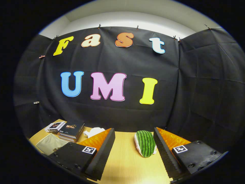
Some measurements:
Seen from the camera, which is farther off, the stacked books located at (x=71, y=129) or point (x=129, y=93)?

point (x=129, y=93)

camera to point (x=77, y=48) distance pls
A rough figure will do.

~755 mm

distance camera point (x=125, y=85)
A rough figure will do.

~849 mm

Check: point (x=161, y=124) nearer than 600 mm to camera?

no

